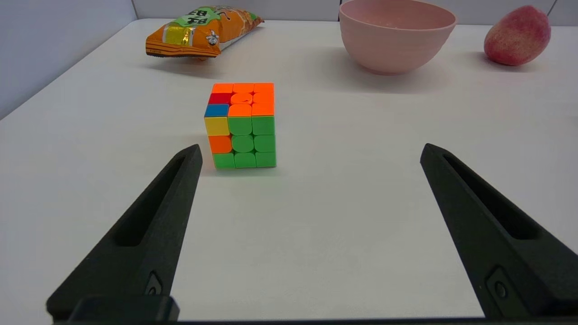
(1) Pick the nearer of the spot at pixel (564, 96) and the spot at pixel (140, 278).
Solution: spot at pixel (140, 278)
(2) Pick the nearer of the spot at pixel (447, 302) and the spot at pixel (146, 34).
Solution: spot at pixel (447, 302)
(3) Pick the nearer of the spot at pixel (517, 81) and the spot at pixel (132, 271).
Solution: spot at pixel (132, 271)
